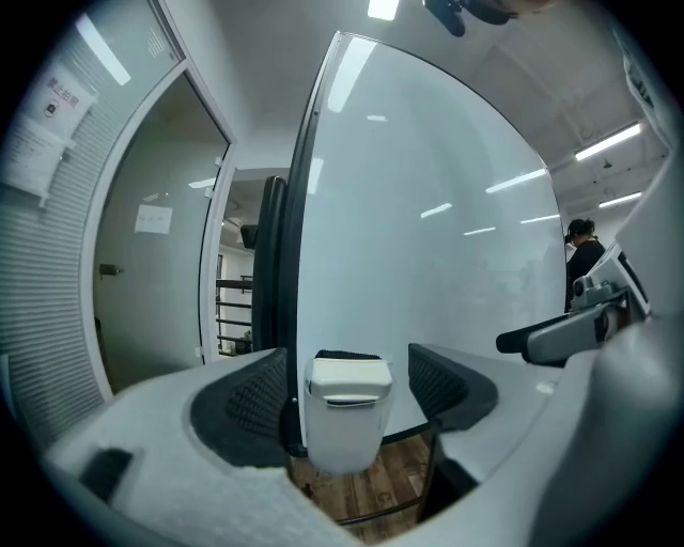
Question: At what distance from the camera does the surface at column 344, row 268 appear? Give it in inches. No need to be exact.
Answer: Roughly 6 in.

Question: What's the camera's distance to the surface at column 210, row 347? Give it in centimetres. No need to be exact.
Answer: Roughly 107 cm.

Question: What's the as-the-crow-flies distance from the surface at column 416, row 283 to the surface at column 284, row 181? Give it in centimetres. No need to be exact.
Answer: Roughly 18 cm.

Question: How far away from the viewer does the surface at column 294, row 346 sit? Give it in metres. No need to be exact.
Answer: Roughly 0.14 m.

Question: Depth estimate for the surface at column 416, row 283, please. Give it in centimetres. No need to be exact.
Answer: Roughly 17 cm.

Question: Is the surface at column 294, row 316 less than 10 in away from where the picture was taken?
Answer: Yes.

